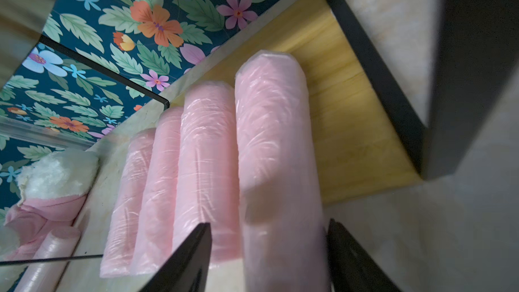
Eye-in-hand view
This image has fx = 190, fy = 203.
If the end effector travels 5 centimetres straight along where it's pointed, does it stop short of the pink roll at (273, 134)? (Y/N) Answer: N.
Sighting down the gripper, is the pink roll at (273, 134) within 1.7 centimetres of that line? (Y/N) Answer: N.
